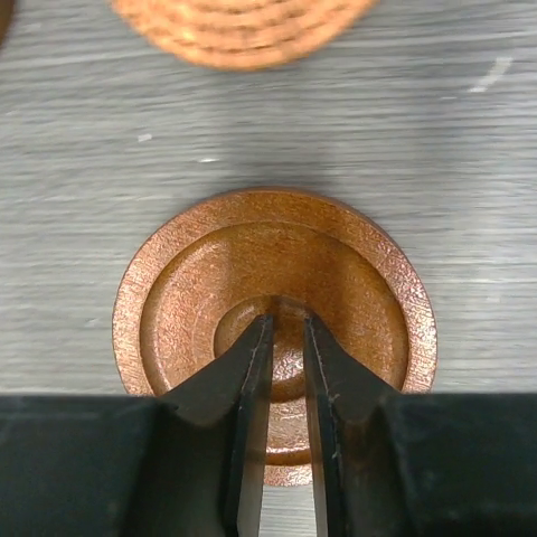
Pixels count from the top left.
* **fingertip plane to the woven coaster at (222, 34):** 5.1cm
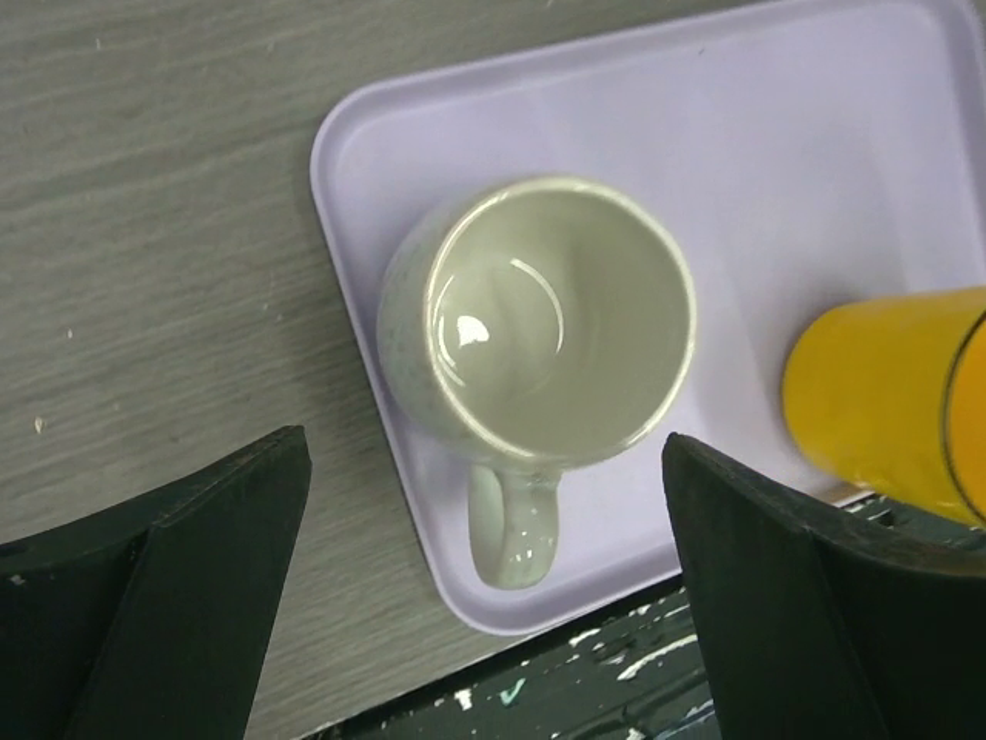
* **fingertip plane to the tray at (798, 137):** 17.4cm
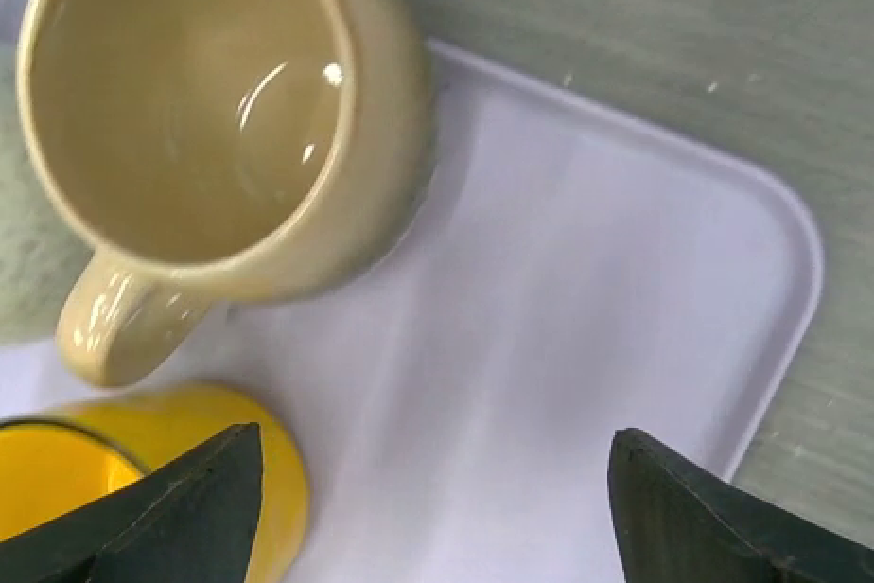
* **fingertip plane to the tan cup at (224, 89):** 12.5cm
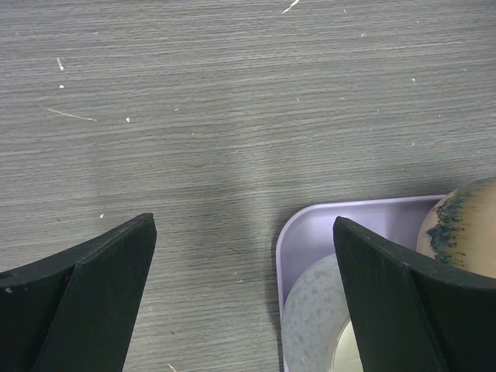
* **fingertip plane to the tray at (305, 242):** 2.7cm
